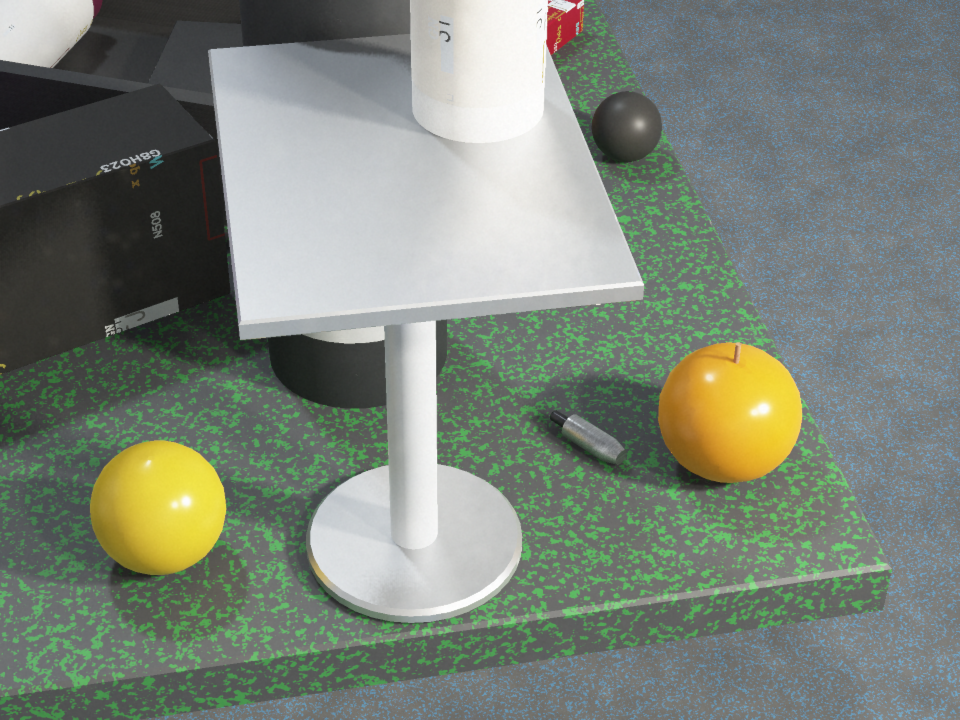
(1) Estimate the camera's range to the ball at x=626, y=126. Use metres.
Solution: 0.990
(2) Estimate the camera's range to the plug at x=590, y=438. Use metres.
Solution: 0.819
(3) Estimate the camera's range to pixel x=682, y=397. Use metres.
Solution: 0.784
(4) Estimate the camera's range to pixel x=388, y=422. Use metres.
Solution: 0.729
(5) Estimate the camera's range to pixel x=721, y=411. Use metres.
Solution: 0.774
